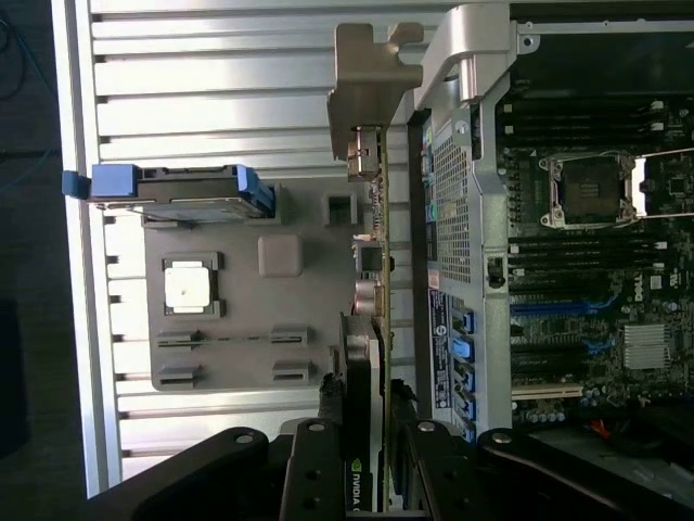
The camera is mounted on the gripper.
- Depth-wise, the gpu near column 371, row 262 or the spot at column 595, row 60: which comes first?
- The gpu near column 371, row 262, it seems.
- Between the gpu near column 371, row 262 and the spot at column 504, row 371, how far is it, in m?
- Around 0.168 m.
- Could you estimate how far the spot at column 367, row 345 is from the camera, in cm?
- 13.9 cm from the camera.
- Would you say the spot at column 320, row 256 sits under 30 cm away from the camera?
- No.
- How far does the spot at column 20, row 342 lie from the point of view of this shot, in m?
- It's 1.285 m away.
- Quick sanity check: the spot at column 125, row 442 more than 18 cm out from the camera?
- Yes.
